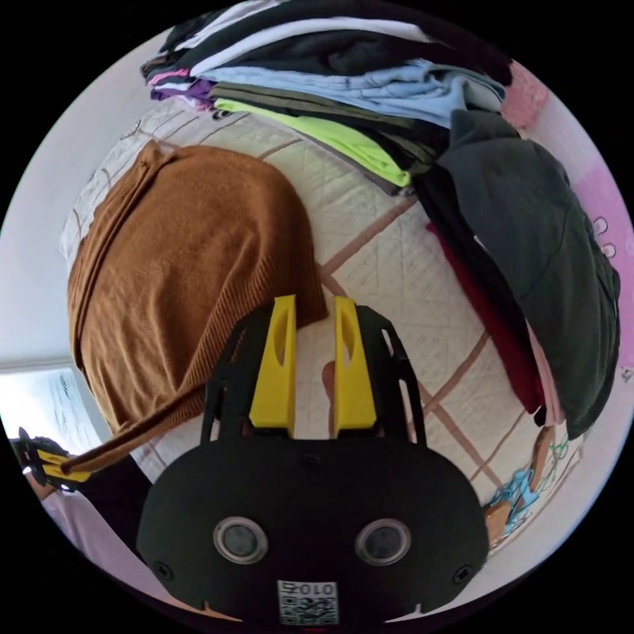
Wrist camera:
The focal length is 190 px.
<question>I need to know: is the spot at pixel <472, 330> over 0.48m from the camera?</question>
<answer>No</answer>
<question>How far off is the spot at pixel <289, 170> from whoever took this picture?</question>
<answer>Approximately 0.21m.</answer>
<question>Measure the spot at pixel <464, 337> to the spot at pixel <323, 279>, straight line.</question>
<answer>roughly 0.19m</answer>
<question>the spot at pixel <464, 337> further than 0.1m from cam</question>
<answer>Yes</answer>
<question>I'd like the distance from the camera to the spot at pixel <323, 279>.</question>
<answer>Depth: 0.21m.</answer>
